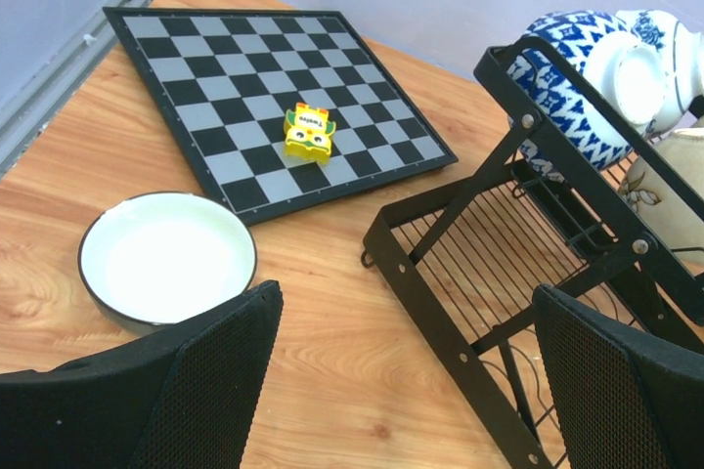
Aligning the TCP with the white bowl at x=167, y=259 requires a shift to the left.
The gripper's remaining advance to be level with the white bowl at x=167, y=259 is 5 in.
